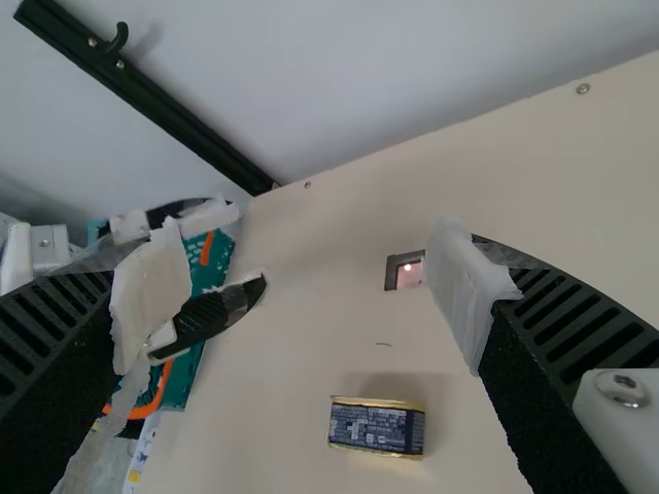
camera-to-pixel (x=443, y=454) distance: 0.39 metres.
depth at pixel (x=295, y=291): 0.64 metres.
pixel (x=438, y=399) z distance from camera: 0.42 metres.
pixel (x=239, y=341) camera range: 0.67 metres.
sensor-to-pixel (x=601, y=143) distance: 0.43 metres.
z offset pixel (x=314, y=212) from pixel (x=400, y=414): 0.31 metres.
